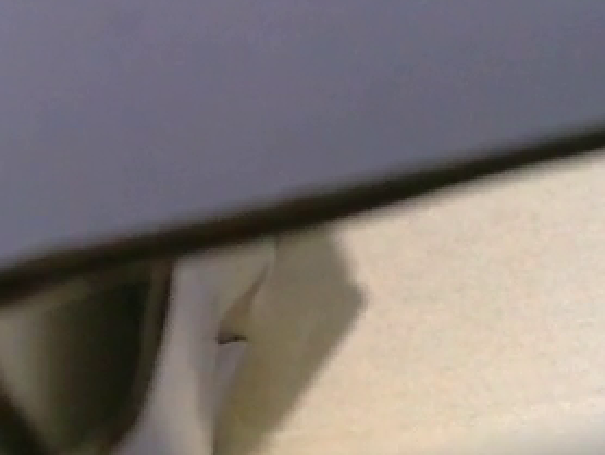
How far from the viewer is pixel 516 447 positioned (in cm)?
17.2

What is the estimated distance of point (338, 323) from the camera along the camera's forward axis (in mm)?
176

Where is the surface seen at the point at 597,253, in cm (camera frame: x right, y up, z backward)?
(5.5, -0.5, -17.1)

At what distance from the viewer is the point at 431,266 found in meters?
0.173

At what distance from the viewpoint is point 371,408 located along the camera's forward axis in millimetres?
175

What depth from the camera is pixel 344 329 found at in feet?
0.576

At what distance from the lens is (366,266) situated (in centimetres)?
17.4

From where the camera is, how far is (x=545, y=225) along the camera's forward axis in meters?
0.171

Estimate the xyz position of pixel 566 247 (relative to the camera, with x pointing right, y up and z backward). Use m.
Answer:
(0.049, -0.003, -0.171)

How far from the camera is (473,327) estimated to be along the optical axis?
173 mm

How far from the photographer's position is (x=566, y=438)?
0.563 feet

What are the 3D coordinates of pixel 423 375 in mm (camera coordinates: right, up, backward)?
(23, -29, -174)

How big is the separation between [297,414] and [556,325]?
0.174 feet
